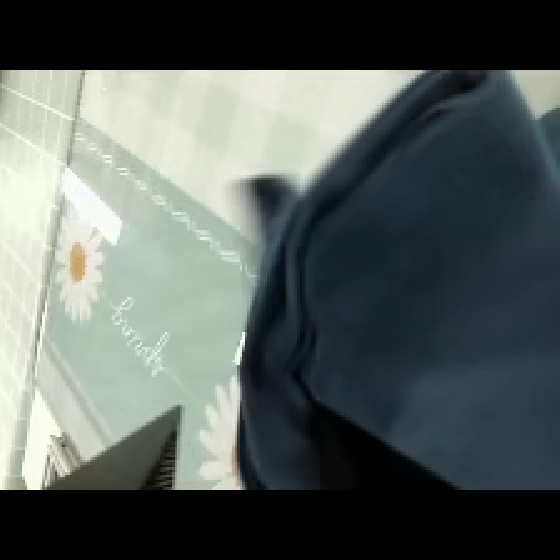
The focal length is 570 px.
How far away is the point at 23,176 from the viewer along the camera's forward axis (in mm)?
795

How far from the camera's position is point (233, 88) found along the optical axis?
0.408 metres

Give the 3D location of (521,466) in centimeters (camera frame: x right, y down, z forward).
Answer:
(12.7, 7.1, 26.2)

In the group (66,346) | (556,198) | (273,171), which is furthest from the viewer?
(66,346)

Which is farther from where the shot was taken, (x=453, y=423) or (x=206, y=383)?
(x=206, y=383)

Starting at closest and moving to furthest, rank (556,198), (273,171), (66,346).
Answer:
(556,198) → (273,171) → (66,346)

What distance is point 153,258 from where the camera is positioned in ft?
1.678

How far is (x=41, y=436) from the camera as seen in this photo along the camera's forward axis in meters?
0.739

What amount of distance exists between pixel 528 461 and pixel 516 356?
0.156 feet

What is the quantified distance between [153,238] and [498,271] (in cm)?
31.5

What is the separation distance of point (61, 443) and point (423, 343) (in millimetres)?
523

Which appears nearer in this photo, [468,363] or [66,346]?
[468,363]

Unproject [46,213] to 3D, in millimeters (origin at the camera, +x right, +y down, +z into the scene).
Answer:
(-250, -124, 728)

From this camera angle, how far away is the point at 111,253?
581 mm

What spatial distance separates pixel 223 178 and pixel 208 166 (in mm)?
23

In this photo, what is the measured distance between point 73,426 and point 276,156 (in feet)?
1.435

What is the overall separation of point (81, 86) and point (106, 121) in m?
0.080

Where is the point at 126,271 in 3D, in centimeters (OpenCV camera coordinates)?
(-11.3, -3.9, 55.6)

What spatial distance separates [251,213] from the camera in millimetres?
399

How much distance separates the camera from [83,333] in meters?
0.641

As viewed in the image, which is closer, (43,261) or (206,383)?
(206,383)

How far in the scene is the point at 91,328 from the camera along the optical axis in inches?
24.64

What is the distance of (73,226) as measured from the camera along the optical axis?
2.156ft
